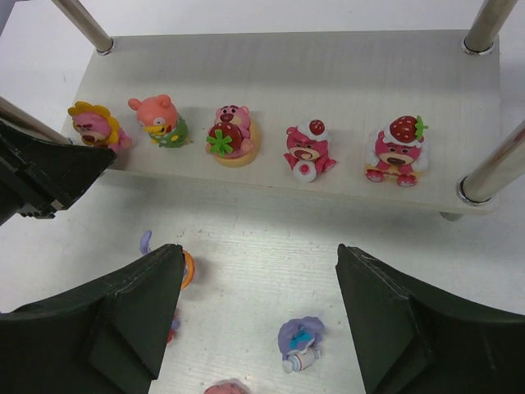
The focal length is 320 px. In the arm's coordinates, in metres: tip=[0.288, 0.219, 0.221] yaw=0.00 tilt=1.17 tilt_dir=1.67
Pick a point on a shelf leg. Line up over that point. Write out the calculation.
Shelf leg: pixel (487, 26)
Spot straight below the gripper: (303, 270)
Error right in the image ≈ 0.185 m
Error up in the image ≈ 0.209 m
Image right, in the arm's axes = (cos(yaw), sin(yaw)) = (cos(0.00), sin(0.00)) = (1.000, 0.000)
Image up, in the arm's axes = (-sin(yaw), cos(yaw)) = (0.000, 1.000)
Move = error right × image right + error up × image up = 0.185 × (1.000, 0.000) + 0.209 × (0.000, 1.000) = (0.185, 0.209) m
Target = tip + move = (0.288, 0.219) + (0.185, 0.209) = (0.473, 0.428) m
Length of the move = √(0.185² + 0.209²) = 0.279 m
Lined up to begin with (within 0.02 m)? 0.279 ≥ 0.02, so no
